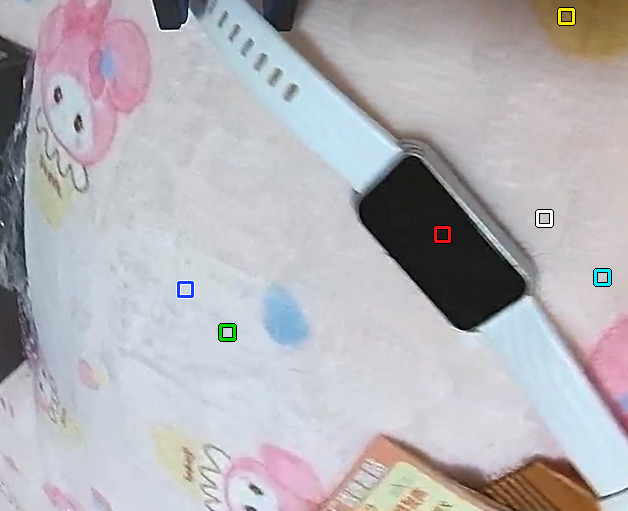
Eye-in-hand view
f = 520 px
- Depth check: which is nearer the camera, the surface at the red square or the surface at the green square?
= surface at the red square
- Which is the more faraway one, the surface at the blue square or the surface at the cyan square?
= surface at the blue square
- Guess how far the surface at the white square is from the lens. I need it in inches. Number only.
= 4.2
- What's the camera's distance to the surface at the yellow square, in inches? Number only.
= 3.4
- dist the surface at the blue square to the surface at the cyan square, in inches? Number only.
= 5.0
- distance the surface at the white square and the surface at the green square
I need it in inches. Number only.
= 4.1
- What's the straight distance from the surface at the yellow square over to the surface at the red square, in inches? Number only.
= 2.1
